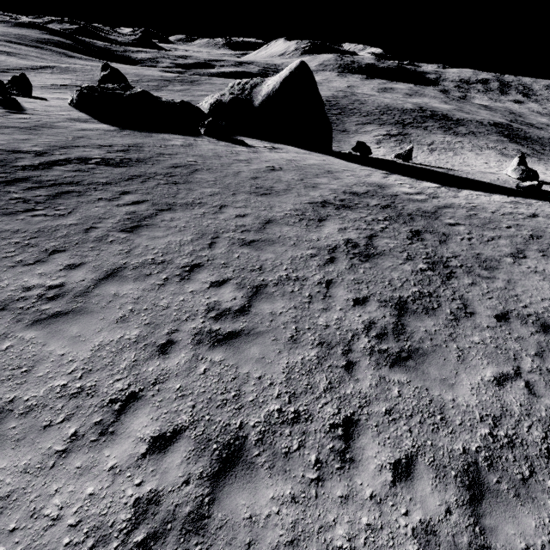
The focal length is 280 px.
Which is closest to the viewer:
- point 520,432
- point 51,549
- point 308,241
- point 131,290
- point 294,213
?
point 51,549

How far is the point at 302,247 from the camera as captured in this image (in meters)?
9.76

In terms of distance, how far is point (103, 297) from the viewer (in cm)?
704

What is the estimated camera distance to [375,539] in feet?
13.0

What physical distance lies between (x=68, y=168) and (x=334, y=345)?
1409 cm

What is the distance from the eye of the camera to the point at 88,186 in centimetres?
1153

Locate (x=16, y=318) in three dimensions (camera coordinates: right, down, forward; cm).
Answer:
(-591, 99, 630)

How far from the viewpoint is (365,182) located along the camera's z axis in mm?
16406

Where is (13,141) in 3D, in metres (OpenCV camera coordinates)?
(-13.35, -6.82, 14.03)

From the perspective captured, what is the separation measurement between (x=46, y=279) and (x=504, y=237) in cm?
1692

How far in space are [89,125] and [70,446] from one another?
66.0 feet

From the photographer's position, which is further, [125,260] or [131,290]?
[125,260]

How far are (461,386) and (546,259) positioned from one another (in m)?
8.76

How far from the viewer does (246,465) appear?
14.8ft

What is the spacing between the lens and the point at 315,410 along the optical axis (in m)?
5.34

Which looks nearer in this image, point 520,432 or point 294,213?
point 520,432

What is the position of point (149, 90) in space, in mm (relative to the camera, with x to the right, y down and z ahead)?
(-24525, -36155, 53938)

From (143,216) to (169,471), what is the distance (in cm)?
848

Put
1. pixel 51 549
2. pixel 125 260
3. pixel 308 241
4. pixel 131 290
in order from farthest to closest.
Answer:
pixel 308 241 → pixel 125 260 → pixel 131 290 → pixel 51 549

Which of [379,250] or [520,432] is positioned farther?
[379,250]

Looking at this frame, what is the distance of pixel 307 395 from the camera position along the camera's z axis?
18.2 ft

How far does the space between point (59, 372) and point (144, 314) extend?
1.96 meters

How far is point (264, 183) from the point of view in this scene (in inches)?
545
